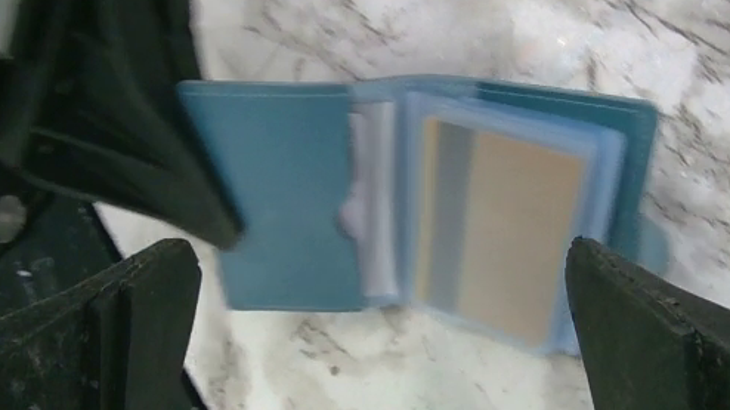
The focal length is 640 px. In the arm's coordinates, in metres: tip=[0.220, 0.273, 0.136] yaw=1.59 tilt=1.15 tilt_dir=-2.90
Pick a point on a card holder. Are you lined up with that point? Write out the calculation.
Card holder: at (421, 185)
Where the gripper would land, going straight down: (473, 270)
Gap right in the picture ≈ -0.010 m
Gap up in the picture ≈ 0.026 m
Picture right, in the arm's axes = (cos(yaw), sin(yaw)) = (cos(1.59), sin(1.59)) = (-0.019, 1.000)
Picture up, in the arm's axes = (-sin(yaw), cos(yaw)) = (-1.000, -0.019)
Move = gap right × picture right + gap up × picture up = -0.010 × (-0.019, 1.000) + 0.026 × (-1.000, -0.019) = (-0.026, -0.010) m
New position = tip + move = (0.220, 0.273) + (-0.026, -0.010) = (0.194, 0.263) m
Length of the move = √((-0.026)² + (-0.010)²) = 0.028 m
Lined up (within 0.02 m)? 0.028 ≥ 0.02, so no
